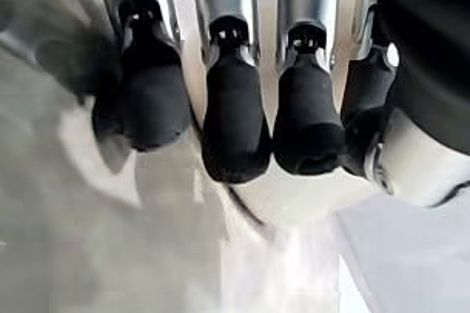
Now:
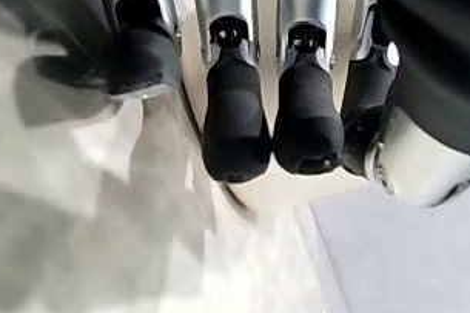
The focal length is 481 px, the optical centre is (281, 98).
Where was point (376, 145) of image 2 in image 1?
on the gripper
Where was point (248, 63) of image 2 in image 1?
on the gripper
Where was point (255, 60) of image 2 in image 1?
on the gripper
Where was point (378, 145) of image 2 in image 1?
on the gripper
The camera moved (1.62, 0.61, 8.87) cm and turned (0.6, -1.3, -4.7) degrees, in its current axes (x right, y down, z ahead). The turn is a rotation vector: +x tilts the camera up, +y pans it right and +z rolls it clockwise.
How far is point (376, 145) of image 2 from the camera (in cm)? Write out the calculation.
In image 1: it moves with the camera, so can't triangulate
Estimated depth ≈ 12.0 cm
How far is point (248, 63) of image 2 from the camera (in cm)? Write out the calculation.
In image 1: it moves with the camera, so can't triangulate
Estimated depth ≈ 13.9 cm
